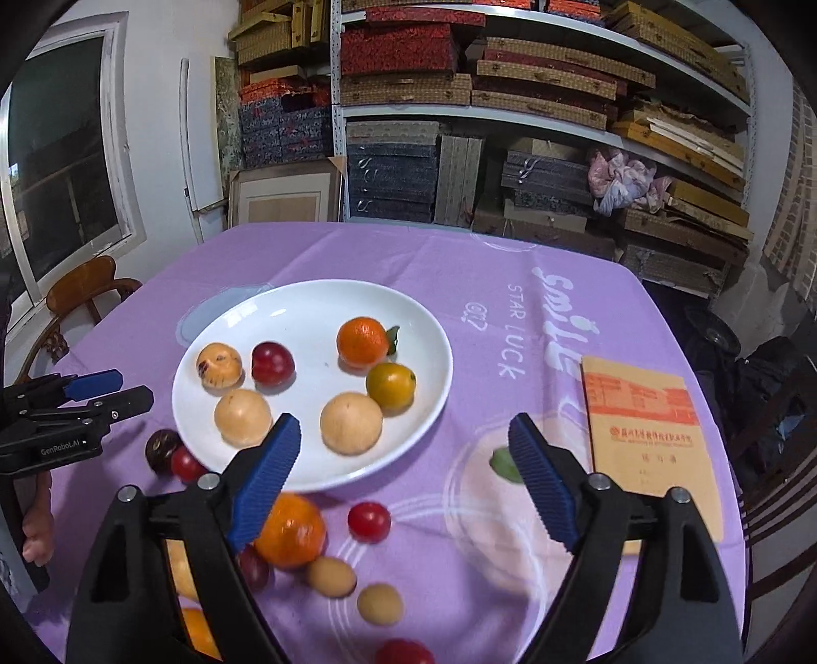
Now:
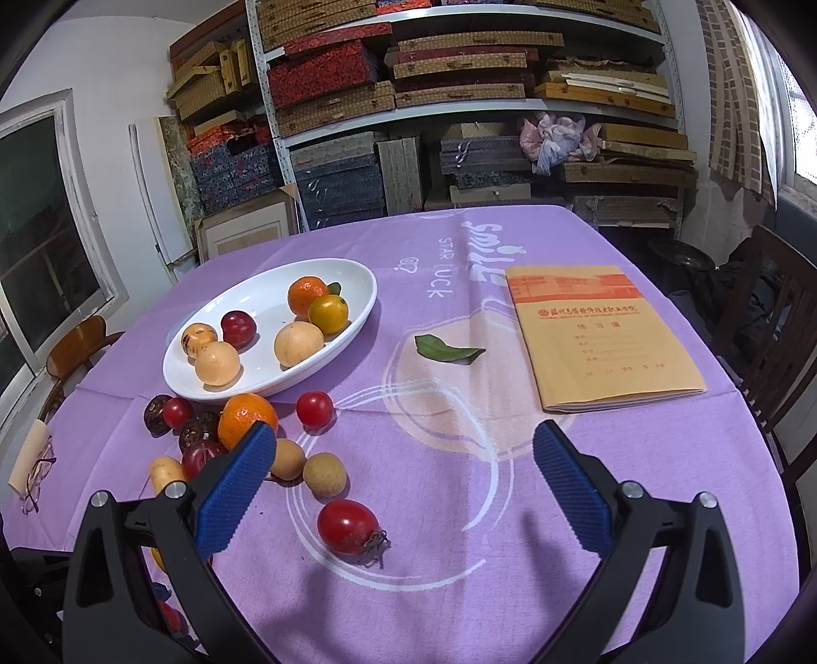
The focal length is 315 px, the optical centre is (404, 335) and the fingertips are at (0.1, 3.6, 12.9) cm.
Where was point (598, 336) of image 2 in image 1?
[657, 473]
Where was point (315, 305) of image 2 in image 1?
[376, 372]
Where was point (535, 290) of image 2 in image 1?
[610, 398]
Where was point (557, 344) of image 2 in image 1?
[623, 478]
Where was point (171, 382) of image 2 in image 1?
[180, 420]
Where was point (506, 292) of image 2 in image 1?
[580, 391]
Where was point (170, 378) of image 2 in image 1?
[179, 412]
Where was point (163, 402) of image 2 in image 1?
[172, 446]
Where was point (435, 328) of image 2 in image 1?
[506, 427]
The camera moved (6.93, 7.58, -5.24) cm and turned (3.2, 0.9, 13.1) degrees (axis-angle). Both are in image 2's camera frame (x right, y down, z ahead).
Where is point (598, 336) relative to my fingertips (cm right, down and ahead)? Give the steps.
Same point in image 1: (657, 473)
Lens distortion: too large to triangulate
Depth by eye ≈ 23.5 cm
Right of the camera ≈ 16.8 cm
Down from the camera ≈ 0.0 cm
Offset = (right, down, depth) − fingertips = (16.8, 0.0, 23.5) − (0.1, 3.6, 12.9) = (16.7, -3.6, 10.6) cm
If I closed now, would that point be between the fingertips? no
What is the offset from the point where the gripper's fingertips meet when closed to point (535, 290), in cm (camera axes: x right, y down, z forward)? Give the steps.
Same point in image 1: (610, 398)
Lens distortion: too large to triangulate
Depth by eye ≈ 30.8 cm
Right of the camera ≈ 13.9 cm
Down from the camera ≈ -4.8 cm
Offset = (right, down, depth) − fingertips = (13.9, -4.8, 30.8) − (0.1, 3.6, 12.9) = (13.8, -8.4, 17.9) cm
If I closed now, would that point be between the fingertips? no
